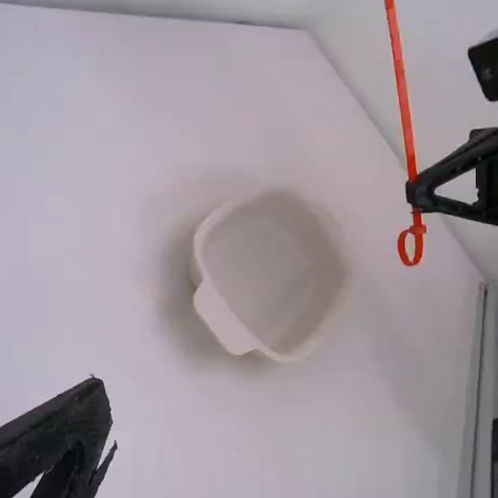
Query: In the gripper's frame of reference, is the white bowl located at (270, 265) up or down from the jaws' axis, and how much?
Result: Down by 5.1in
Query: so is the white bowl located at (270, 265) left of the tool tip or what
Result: Yes
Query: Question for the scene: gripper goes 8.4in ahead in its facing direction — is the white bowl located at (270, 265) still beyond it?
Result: Yes
